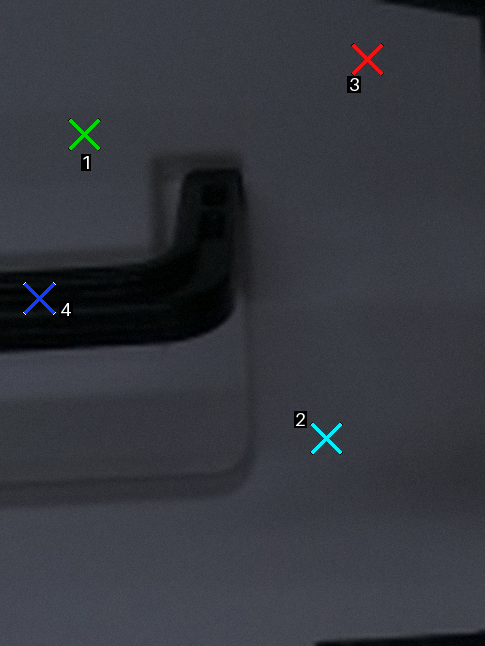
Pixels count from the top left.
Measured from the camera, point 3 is 16.5cm away.
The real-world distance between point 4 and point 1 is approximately 3.6cm.
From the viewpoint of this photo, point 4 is 14.4cm away.
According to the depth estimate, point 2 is 14.9cm from the camera.
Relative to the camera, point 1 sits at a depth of 16.4cm.
